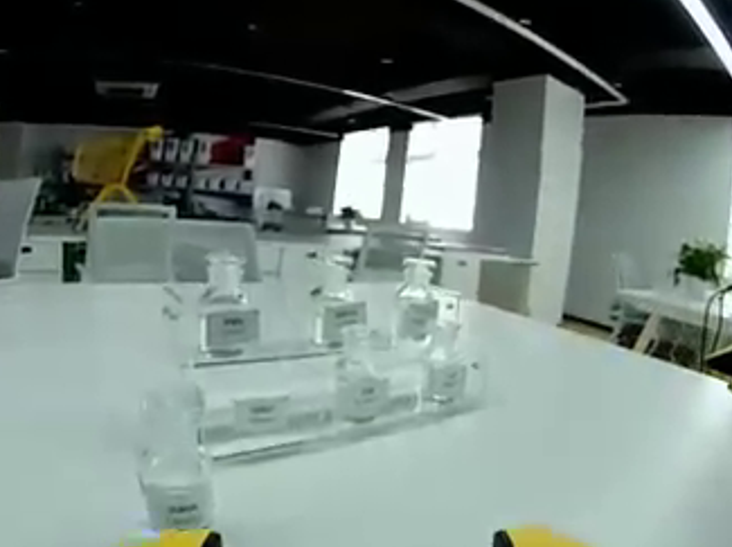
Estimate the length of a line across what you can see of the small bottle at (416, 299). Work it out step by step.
True size: about 9.7 cm
Opposite edges: (416, 259), (416, 343)
Apparent size = 343 - 259 = 84 px
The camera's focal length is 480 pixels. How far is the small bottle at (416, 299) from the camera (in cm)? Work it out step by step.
Depth = focal length * true size / apparent size = 480 * 9.7 / 84 = 55.4 cm
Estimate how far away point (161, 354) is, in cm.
59.1
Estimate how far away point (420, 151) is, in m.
5.449
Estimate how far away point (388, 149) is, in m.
5.488
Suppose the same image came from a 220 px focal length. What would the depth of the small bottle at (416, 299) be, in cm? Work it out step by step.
Depth = focal length * true size / apparent size = 220 * 9.7 / 84 = 25.4 cm
